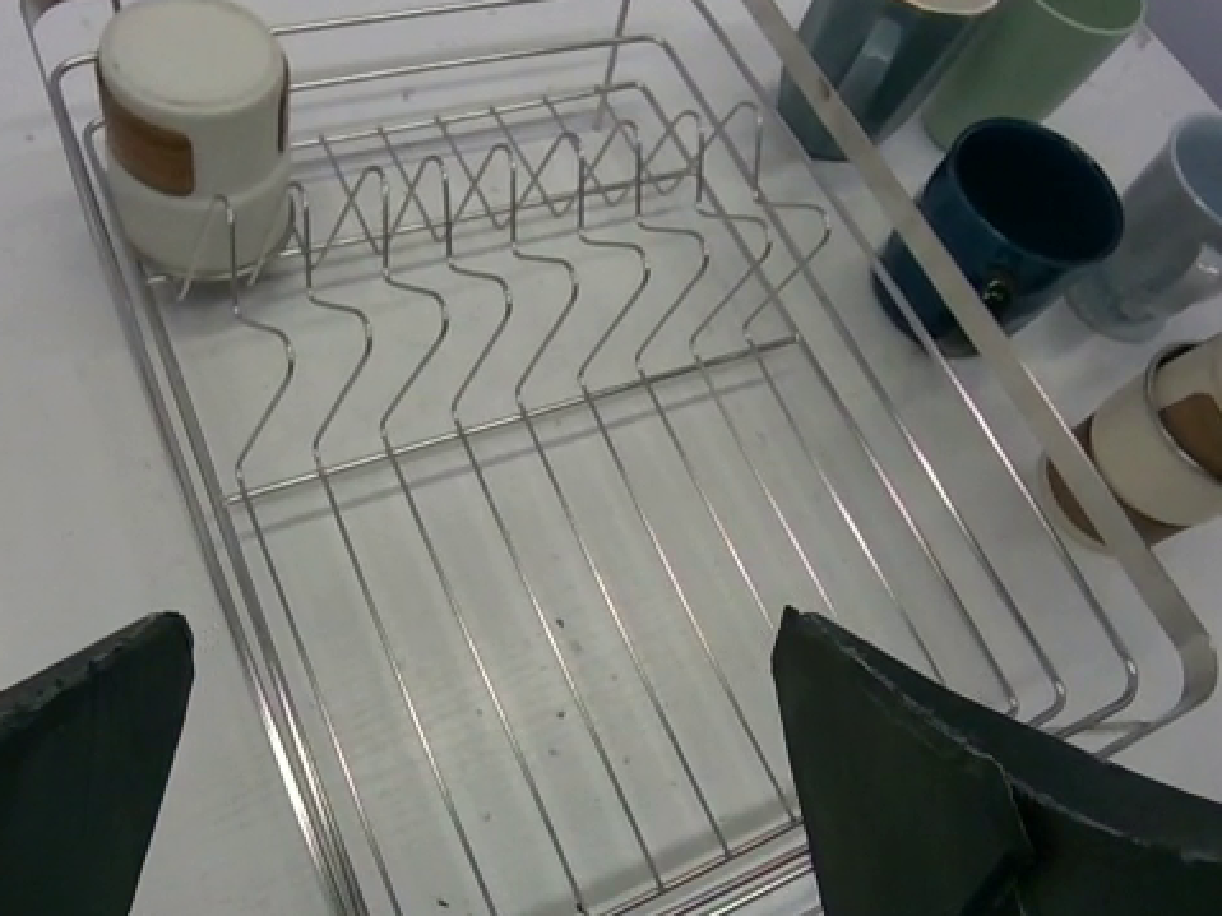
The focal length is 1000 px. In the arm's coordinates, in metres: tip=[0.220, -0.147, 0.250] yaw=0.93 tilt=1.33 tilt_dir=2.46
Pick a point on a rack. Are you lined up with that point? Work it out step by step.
Rack: at (559, 399)
Where the gripper would land if lowered straight down: (373, 892)
Gap right in the picture ≈ 0.069 m
Gap up in the picture ≈ 0.215 m
Picture right, in the arm's axes = (cos(yaw), sin(yaw)) = (cos(0.93), sin(0.93)) = (0.598, 0.802)
Picture up, in the arm's axes = (-sin(yaw), cos(yaw)) = (-0.802, 0.598)
Move = gap right × picture right + gap up × picture up = 0.069 × (0.598, 0.802) + 0.215 × (-0.802, 0.598) = (-0.131, 0.184) m
New position = tip + move = (0.220, -0.147) + (-0.131, 0.184) = (0.089, 0.037) m
Distance to move = √((-0.131)² + 0.184²) = 0.226 m
Lined up (within 0.02 m)? 0.226 ≥ 0.02, so no
